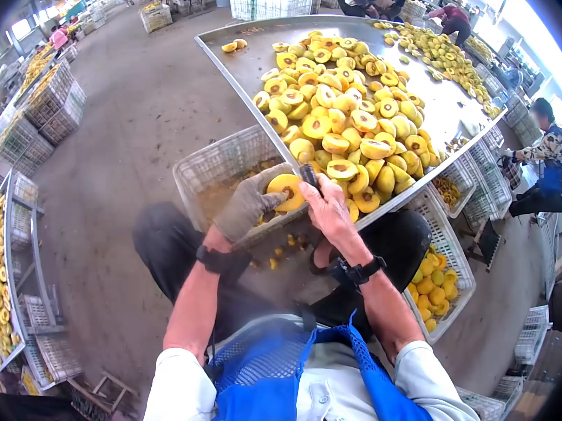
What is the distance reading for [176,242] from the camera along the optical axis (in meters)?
0.375

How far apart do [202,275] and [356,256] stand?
0.254 meters

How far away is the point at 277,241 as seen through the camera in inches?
34.66

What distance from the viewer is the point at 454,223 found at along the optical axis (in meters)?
0.850

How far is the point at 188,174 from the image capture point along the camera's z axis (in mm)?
760

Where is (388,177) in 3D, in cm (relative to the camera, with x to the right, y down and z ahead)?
(25.7, -7.9, 46.5)

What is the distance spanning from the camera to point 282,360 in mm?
241

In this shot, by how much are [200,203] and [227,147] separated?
0.999ft

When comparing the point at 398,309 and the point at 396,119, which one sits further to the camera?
the point at 396,119

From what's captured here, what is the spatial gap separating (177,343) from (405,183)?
611mm

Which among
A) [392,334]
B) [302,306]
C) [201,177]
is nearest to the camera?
[392,334]

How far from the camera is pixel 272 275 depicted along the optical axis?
2.724ft

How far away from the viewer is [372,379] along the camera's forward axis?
177 millimetres

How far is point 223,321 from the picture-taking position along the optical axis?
41.3 cm

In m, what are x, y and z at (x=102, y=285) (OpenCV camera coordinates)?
(-0.877, 0.364, 0.739)

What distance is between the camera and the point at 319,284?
83.5cm

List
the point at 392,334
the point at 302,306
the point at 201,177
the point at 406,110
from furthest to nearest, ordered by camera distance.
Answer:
1. the point at 201,177
2. the point at 406,110
3. the point at 302,306
4. the point at 392,334

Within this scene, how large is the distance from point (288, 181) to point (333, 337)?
30.1 cm

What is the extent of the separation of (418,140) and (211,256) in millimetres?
619

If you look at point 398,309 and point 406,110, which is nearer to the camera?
point 398,309

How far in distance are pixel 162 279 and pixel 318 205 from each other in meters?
0.333

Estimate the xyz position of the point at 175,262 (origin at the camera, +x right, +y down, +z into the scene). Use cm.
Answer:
(-20.1, 10.0, 37.1)
